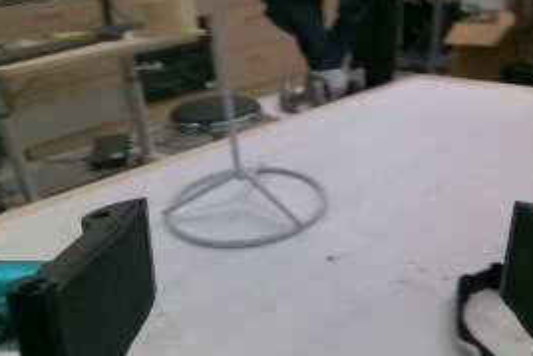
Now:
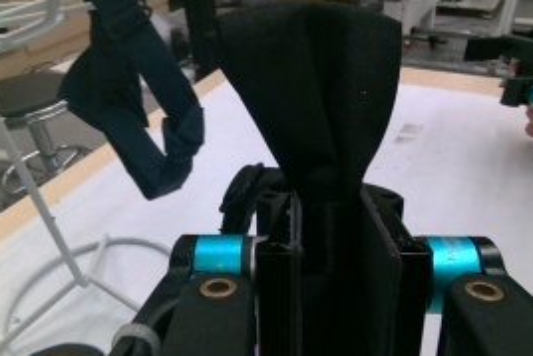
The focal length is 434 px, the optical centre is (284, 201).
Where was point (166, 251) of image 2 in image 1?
[311, 182]
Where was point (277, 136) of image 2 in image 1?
moved
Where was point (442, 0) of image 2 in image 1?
out of view
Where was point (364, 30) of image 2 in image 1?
moved
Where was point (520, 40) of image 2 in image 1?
out of view
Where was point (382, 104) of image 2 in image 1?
moved
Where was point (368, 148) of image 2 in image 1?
moved
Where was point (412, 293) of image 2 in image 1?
on the gripper
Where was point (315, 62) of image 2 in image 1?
moved
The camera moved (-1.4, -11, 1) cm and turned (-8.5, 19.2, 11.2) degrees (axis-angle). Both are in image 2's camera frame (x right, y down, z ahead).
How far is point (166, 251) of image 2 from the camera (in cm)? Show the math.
In image 1: (311, 182)
Lens distortion: small
Corrected for the turn = (311, 182) rotated by (8.5, -19.2, -11.2) degrees = (151, 124)
Shift in y = 124 - 251 = -127 px
Pixels from centre = 124 - 201 = -77 px
Depth = (focal length * move down - pixels from centre * move ahead) / shift = (434 * (-11) - (-77) * 1) / (-127) = (-4774 - (-77)) / (-127) = -4697 / (-127) = 37.0 cm
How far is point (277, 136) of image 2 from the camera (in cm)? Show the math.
In image 1: it moved, so can't triangulate
Depth by eye ~ 9.4 cm
